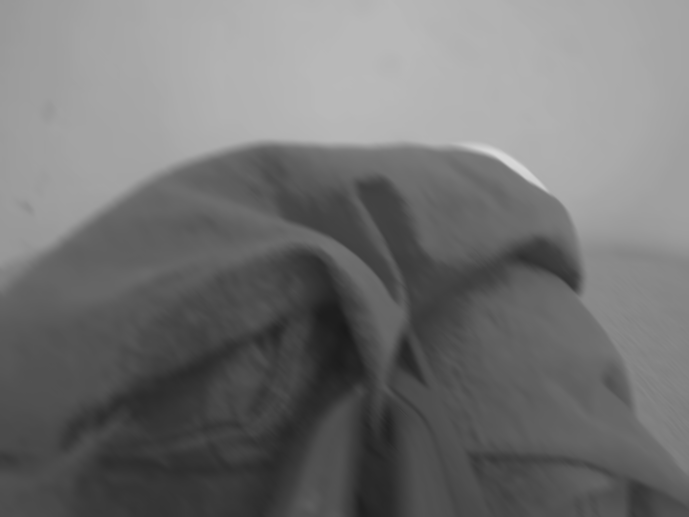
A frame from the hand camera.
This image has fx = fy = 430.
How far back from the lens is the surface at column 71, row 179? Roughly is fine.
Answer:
378 mm
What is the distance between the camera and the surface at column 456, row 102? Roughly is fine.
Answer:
371 mm
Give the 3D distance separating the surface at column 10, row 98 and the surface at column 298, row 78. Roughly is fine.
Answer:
207 mm
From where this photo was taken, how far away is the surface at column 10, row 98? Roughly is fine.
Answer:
333 mm
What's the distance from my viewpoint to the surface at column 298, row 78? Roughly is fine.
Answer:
347 mm
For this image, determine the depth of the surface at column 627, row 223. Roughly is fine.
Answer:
486 mm
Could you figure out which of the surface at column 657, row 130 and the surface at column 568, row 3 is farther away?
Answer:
The surface at column 657, row 130
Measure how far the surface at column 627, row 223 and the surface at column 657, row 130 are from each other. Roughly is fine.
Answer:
122 mm
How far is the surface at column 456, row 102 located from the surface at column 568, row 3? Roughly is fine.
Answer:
109 mm
